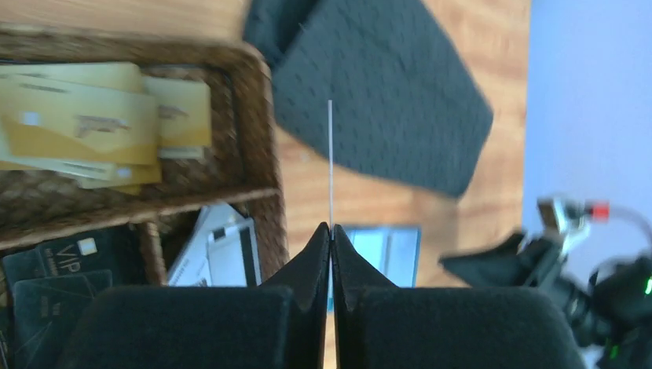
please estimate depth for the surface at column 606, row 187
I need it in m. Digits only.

0.604

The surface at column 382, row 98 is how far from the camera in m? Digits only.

0.414

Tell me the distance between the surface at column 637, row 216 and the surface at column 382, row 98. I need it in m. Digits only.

0.525

